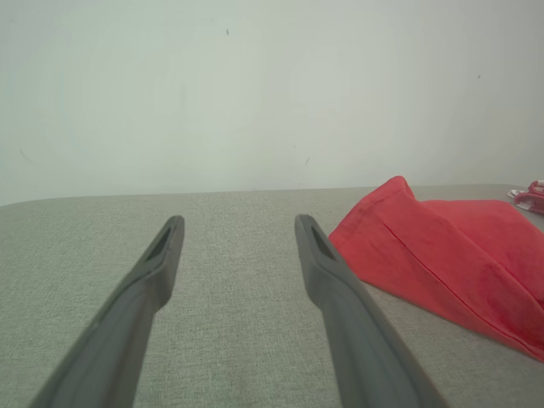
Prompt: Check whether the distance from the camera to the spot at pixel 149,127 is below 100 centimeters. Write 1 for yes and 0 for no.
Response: 1

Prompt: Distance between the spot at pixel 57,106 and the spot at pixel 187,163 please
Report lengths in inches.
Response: ~10.6 inches

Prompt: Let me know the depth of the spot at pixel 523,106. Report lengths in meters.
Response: ~0.748 meters

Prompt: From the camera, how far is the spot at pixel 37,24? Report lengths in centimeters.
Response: ~42.8 centimeters

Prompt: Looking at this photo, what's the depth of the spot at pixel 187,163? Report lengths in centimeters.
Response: ~59.2 centimeters

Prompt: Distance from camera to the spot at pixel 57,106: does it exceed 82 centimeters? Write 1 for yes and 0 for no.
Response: 0

